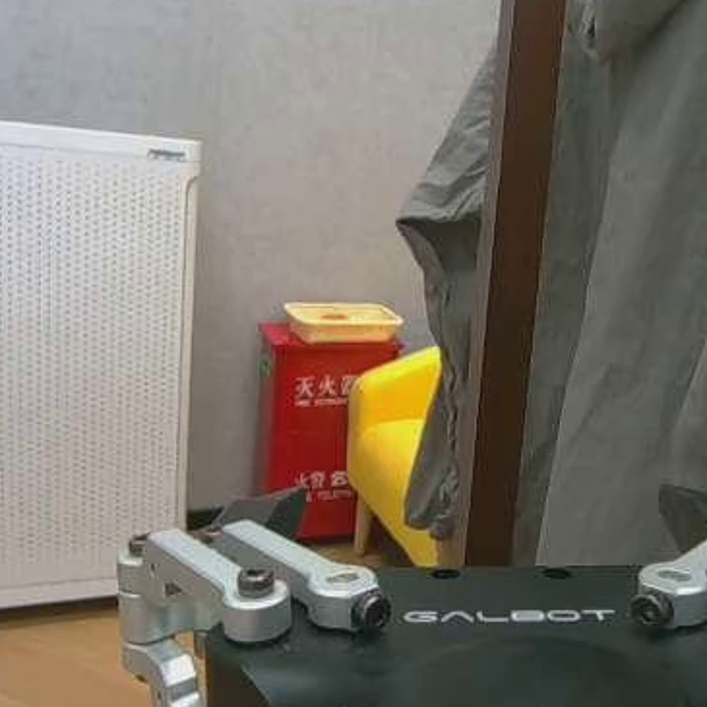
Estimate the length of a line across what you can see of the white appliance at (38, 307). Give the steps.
True span: about 94.3 cm
Edges: (38, 126), (38, 601)
Span in pixels = 601 - 126 = 475 px
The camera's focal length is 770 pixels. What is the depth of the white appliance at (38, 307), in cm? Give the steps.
Distance = focal length * true span / span in pixels = 770 * 94.3 / 475 = 152.9 cm
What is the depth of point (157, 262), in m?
1.52
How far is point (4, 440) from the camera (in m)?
1.45
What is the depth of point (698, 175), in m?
0.43
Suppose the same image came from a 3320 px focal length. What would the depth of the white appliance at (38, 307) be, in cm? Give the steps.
Distance = focal length * true span / span in pixels = 3320 * 94.3 / 475 = 659.1 cm
